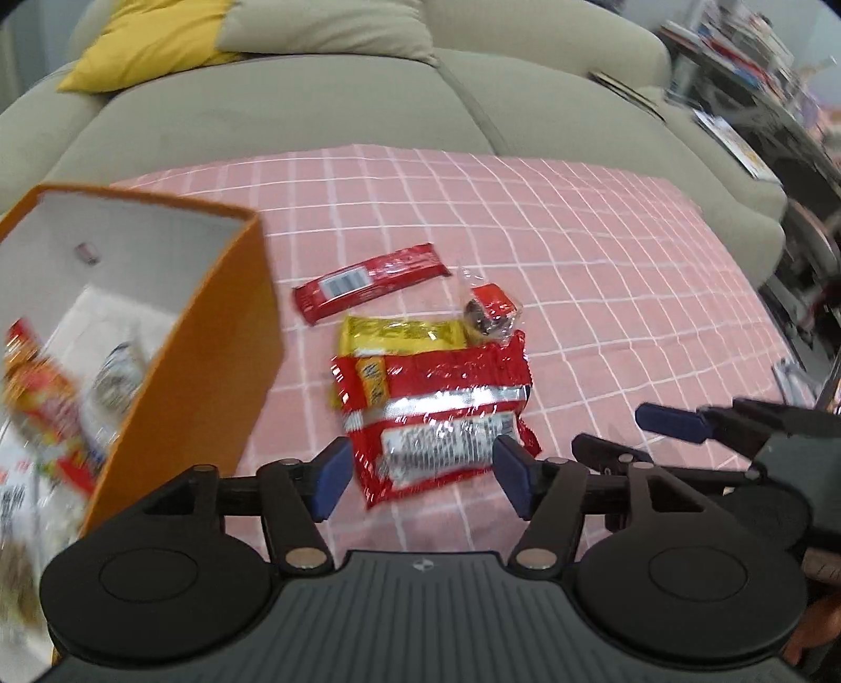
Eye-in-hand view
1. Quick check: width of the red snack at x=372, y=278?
About 29 millimetres.
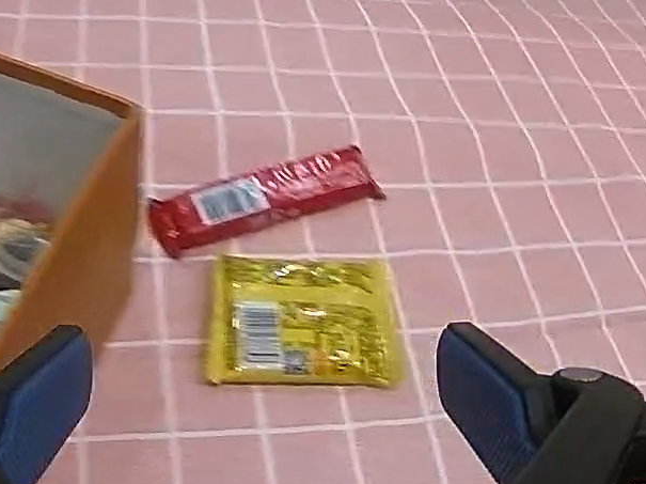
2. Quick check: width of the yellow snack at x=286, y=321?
About 86 millimetres.
